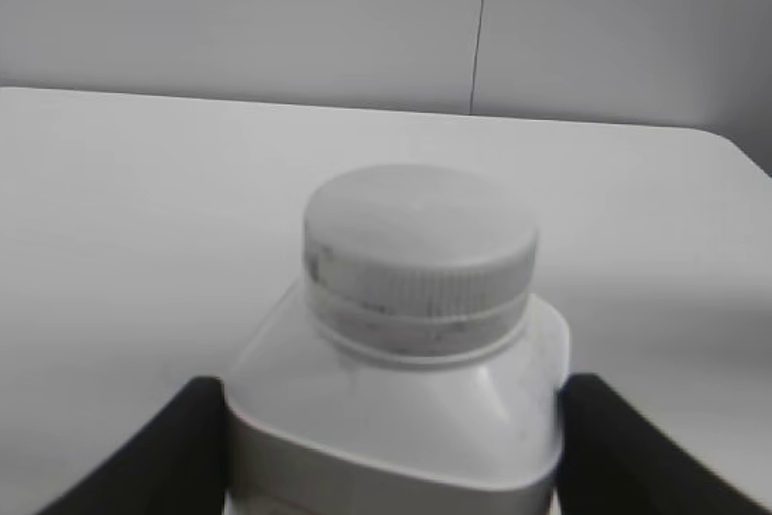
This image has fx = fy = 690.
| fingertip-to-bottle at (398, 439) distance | 2.8 centimetres |
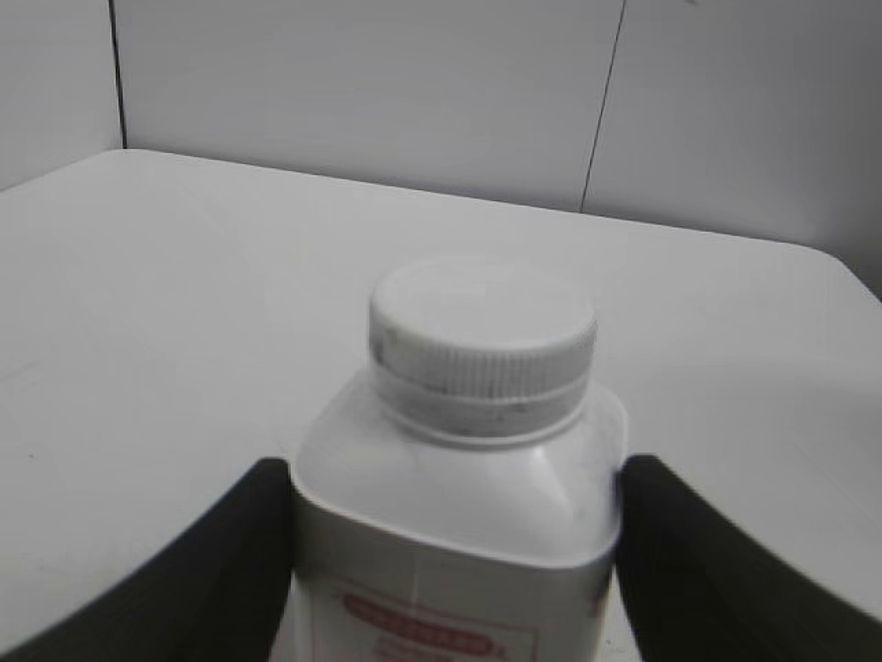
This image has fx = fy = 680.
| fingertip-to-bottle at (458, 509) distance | 2.8 centimetres |
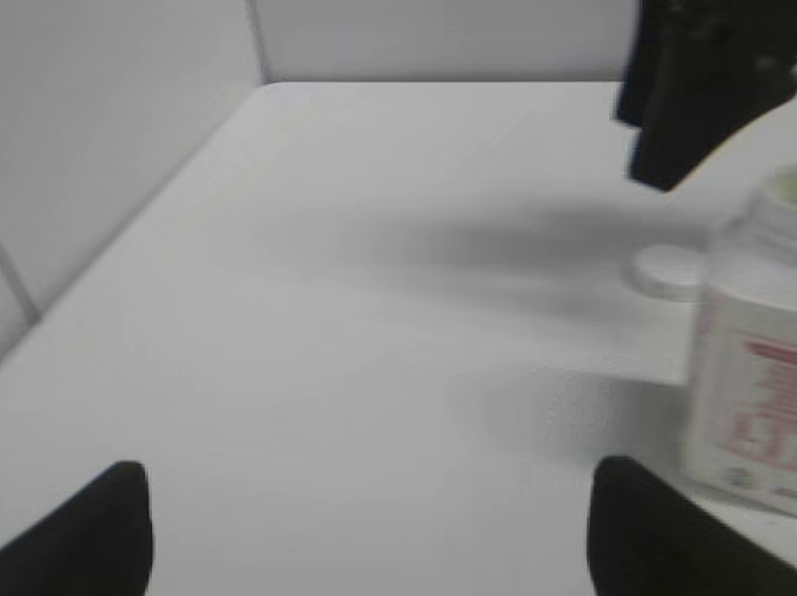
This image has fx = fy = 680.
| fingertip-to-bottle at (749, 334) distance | 20.8 centimetres |
